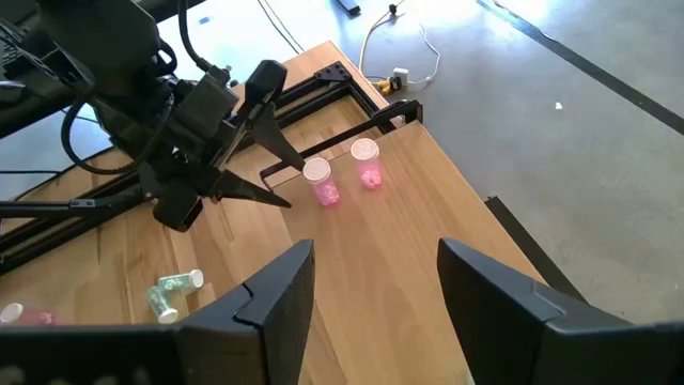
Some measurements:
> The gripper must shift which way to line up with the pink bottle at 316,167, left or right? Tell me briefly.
Pretty sure it's left.
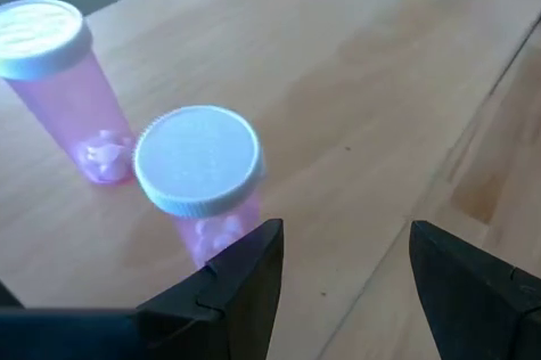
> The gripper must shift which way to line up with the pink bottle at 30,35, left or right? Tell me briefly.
Pretty sure it's left.
